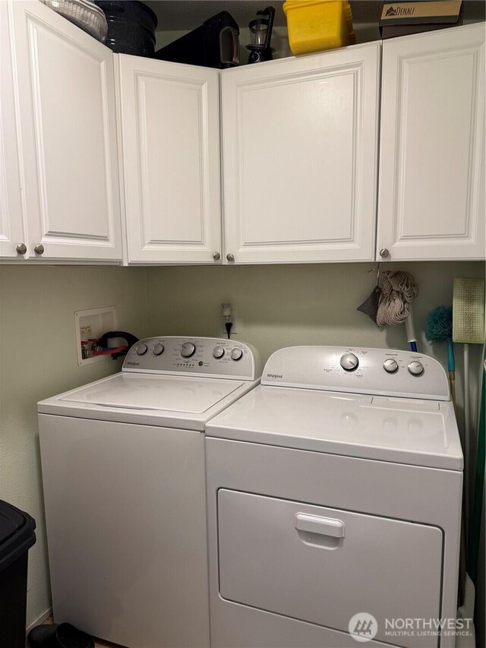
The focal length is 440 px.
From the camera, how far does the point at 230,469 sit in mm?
1310

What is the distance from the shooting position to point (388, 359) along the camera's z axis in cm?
162

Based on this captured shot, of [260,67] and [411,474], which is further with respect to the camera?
[260,67]

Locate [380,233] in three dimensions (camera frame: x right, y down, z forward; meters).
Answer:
(0.46, -0.30, 1.49)

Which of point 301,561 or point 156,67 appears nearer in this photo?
point 301,561

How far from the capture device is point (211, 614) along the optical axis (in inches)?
54.9

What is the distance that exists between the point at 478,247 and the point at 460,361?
539 millimetres

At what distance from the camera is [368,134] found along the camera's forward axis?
4.81 feet

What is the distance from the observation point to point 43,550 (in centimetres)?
167

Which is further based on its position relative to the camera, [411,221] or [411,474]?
[411,221]

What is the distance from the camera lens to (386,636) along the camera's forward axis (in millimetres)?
1182

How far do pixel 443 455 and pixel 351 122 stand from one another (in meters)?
1.07

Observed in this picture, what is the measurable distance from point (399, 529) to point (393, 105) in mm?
1263

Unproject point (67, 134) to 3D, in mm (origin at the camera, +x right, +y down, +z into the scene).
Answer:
(-525, -564, 1328)

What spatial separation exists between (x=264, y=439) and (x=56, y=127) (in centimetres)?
108

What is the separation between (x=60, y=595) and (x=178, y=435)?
2.71 feet

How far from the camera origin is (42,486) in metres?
1.66

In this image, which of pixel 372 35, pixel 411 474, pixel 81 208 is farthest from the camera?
pixel 372 35

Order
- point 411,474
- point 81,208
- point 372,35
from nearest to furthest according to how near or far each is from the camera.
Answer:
point 411,474 → point 81,208 → point 372,35

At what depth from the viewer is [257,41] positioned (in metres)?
1.69

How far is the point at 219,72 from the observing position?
164cm

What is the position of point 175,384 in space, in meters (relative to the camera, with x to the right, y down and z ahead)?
(-0.27, 0.24, 1.77)

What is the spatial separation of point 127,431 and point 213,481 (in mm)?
318
